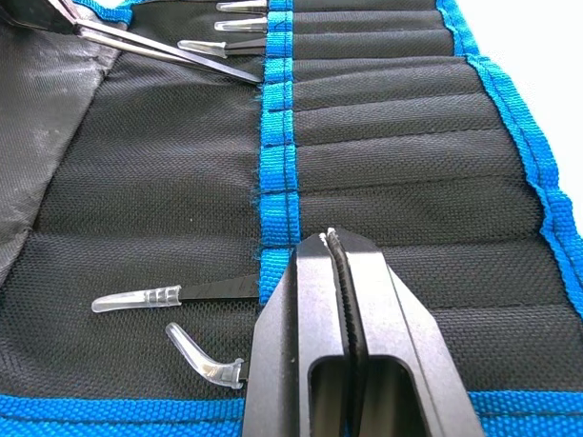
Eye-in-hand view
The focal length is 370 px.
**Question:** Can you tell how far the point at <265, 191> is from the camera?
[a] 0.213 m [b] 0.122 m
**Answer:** b

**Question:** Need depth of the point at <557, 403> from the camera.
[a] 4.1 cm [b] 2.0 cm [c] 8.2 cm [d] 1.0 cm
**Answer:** c

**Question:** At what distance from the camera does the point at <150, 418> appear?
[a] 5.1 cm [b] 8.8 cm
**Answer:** b

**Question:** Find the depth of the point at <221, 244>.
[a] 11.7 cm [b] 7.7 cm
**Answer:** a

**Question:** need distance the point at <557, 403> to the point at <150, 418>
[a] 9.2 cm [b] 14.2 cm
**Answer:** a

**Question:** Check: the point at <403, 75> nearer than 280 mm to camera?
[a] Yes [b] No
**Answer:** a

